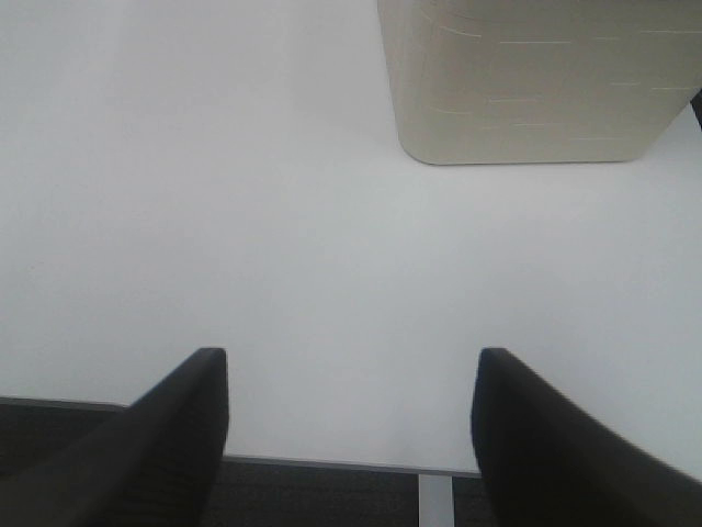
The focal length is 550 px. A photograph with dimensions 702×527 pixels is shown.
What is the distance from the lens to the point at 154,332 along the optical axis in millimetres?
368

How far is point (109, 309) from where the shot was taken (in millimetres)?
378

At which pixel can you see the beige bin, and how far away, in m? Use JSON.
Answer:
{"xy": [527, 89], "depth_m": 0.381}

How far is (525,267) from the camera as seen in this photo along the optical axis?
0.410m

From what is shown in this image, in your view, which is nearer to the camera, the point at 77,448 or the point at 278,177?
the point at 77,448

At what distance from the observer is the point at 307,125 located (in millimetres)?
489

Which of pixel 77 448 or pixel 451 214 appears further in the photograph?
pixel 451 214

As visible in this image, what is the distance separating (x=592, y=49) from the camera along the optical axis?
35.1 centimetres

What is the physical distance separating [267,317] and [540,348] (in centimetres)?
18.6

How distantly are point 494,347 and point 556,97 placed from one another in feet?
0.595

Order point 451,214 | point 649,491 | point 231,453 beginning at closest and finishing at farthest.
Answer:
1. point 649,491
2. point 231,453
3. point 451,214

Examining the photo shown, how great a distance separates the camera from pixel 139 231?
416 mm

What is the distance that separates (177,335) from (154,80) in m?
0.269

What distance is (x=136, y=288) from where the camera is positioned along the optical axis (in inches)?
15.25

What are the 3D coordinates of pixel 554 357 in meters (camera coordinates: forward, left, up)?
(0.368, -0.135, -0.075)

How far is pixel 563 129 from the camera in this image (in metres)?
0.425

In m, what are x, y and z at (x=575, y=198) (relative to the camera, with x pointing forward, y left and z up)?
(0.452, -0.183, 0.038)

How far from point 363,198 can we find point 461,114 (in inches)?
3.92
